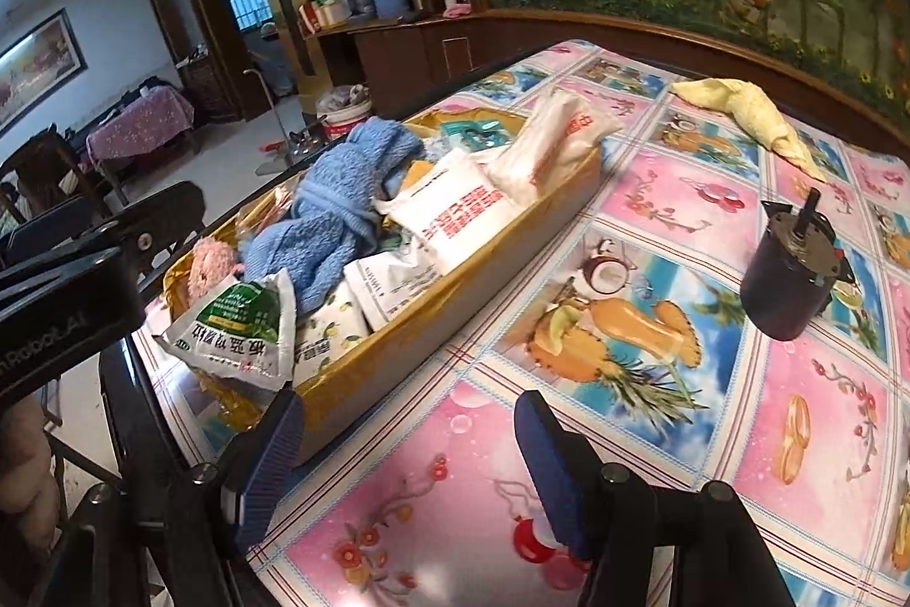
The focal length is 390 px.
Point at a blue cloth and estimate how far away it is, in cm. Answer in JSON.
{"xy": [331, 227], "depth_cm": 21.2}
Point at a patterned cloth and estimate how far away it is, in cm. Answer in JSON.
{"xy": [160, 113], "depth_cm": 259.1}
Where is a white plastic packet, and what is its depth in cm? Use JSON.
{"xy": [236, 332], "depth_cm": 17.8}
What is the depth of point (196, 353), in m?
0.176
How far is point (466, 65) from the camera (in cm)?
135.3
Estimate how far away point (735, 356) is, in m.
0.155
